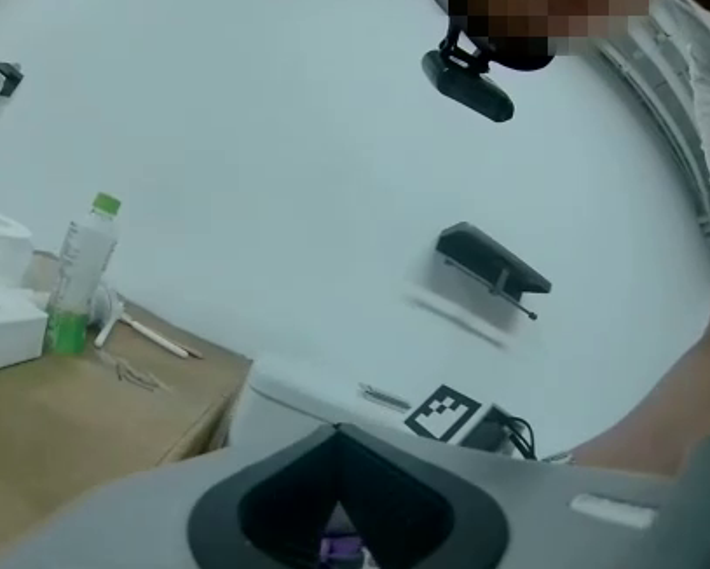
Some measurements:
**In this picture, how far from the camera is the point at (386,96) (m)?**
Its depth is about 0.608 m.

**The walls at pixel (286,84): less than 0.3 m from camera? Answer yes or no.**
no

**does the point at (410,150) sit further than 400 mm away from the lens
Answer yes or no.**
yes

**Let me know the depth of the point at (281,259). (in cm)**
Depth: 53.3 cm.

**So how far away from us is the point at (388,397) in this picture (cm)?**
Around 35.9 cm.

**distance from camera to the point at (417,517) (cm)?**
I'd estimate 6.2 cm.

